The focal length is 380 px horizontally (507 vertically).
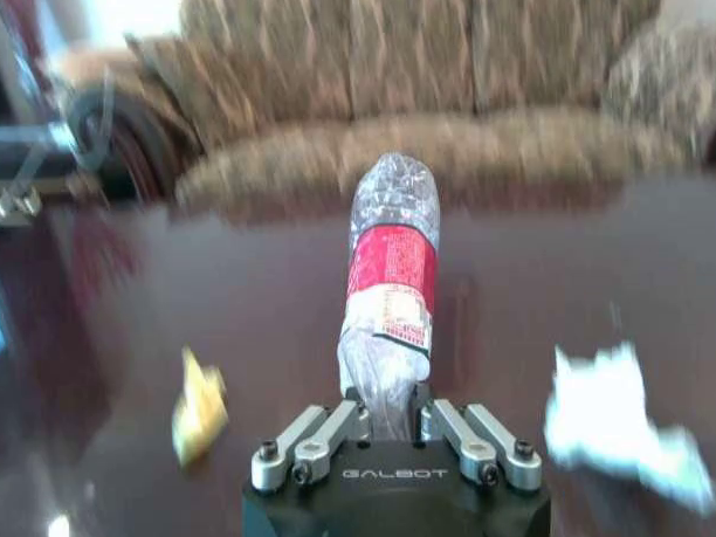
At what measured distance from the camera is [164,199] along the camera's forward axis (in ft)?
4.228

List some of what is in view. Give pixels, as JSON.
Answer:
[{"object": "clear bottle", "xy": [391, 283]}]

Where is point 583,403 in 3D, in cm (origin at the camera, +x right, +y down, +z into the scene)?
(18.8, 8.4, 31.2)

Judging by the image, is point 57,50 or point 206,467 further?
point 57,50

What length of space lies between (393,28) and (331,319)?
1.431 metres

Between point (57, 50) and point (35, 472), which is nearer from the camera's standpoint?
point (35, 472)

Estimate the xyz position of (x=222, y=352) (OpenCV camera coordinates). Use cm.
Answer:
(-15.8, 7.4, 44.5)

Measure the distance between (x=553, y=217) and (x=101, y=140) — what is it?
4.268 feet

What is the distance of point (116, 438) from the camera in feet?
1.174

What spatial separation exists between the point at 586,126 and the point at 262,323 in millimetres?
1351

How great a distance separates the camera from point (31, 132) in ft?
4.968

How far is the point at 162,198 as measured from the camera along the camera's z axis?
1.291 meters

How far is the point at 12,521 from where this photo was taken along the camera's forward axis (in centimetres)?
30.2

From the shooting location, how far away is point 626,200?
0.708 m

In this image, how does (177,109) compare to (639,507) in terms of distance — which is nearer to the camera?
(639,507)

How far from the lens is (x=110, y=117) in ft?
3.903

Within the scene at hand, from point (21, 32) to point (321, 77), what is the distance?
1.447 m

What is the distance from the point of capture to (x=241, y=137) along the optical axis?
146.1 centimetres
